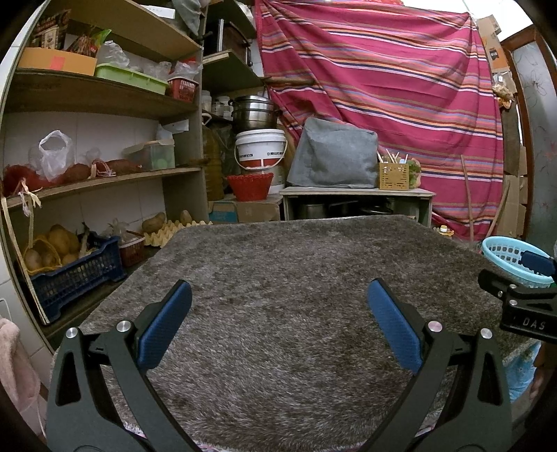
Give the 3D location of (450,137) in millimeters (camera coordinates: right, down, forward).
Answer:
(1193, -582, 1046)

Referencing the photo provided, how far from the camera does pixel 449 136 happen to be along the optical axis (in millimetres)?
1046

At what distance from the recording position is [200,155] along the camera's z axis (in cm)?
91.7

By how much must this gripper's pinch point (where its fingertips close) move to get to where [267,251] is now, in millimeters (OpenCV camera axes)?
(-24, 30, 332)

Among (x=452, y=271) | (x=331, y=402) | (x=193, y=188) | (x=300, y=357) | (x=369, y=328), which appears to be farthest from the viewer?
(x=193, y=188)

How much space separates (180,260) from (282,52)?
1.464 m

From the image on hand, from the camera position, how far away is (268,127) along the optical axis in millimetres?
1178

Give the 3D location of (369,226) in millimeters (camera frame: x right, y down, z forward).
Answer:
(255, 13, 567)

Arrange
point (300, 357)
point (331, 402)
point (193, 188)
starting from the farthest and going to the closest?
1. point (193, 188)
2. point (300, 357)
3. point (331, 402)

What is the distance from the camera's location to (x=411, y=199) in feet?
3.085

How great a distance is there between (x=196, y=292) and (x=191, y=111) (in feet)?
2.928

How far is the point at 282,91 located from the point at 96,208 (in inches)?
51.04

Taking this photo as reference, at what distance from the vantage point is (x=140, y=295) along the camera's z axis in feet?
0.938

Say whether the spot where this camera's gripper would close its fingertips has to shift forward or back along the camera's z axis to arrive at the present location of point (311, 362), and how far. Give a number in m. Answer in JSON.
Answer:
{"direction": "forward", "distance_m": 0.044}

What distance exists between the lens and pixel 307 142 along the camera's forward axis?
1.099 meters

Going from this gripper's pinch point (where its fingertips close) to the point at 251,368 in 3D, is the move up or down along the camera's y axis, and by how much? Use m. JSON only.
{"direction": "down", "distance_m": 0.108}

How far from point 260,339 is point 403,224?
0.522m

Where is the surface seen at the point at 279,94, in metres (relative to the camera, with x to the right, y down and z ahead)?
(0.008, -0.870, 1.291)

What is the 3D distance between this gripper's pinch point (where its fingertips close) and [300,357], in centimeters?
11.5

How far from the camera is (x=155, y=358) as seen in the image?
6.3 cm

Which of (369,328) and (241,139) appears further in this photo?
(241,139)

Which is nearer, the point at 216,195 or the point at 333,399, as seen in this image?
the point at 333,399

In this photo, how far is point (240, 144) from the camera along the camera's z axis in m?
1.184

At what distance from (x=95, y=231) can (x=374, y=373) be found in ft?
2.991

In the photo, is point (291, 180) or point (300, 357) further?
point (291, 180)

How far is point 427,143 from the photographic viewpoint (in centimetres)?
110.6

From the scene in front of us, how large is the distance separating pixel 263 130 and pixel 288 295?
1029 millimetres
